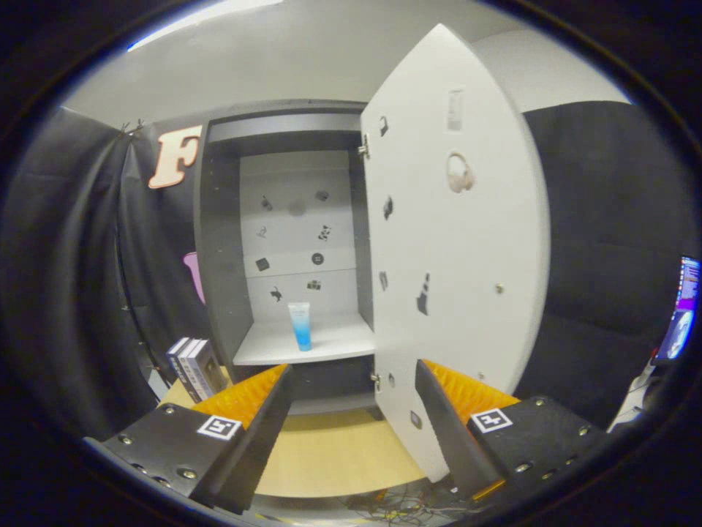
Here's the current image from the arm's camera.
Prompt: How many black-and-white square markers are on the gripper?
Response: Two

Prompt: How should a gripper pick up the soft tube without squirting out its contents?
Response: Grip its sides gently, without squeezing hard

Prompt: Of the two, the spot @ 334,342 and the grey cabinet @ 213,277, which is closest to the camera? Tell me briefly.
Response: Should be the grey cabinet.

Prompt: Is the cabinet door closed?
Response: No, it's open

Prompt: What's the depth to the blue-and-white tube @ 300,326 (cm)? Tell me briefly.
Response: Approximately 51.4 cm.

